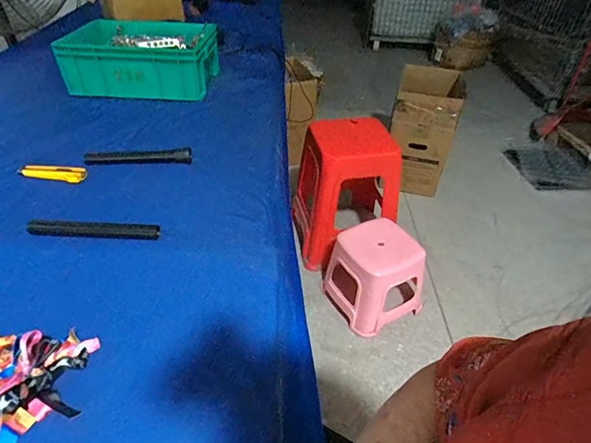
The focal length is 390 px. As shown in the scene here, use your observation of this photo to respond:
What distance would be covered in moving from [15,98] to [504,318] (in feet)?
5.864

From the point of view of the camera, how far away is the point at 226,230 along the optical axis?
69.7 centimetres

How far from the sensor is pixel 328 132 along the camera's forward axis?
139.5cm

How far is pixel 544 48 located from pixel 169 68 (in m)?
2.134

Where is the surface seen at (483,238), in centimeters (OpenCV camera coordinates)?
(82.2, 7.5, 171.9)

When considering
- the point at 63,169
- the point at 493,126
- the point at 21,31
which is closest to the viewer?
the point at 63,169

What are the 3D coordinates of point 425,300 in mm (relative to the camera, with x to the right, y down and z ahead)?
(510, 312, 1546)

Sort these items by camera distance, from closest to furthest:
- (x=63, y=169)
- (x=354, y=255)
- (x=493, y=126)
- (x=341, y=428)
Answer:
(x=63, y=169) → (x=341, y=428) → (x=354, y=255) → (x=493, y=126)

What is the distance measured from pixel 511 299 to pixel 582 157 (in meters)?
1.067

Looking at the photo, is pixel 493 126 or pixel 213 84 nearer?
pixel 213 84

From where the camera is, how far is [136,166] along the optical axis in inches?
33.36

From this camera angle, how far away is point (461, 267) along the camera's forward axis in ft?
5.250

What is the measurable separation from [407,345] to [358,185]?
726mm

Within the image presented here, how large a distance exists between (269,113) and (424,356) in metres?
0.970

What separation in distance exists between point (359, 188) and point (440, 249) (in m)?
0.438

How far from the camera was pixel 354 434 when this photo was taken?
1121 mm

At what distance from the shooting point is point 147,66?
1.094 metres

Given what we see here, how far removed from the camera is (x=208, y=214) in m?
0.717

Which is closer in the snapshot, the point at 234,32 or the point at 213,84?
the point at 213,84

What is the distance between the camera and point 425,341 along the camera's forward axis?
4.544 ft

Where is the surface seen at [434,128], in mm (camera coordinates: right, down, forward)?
(629, -424, 1781)

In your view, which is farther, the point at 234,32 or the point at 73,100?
the point at 234,32

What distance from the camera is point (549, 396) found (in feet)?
0.775
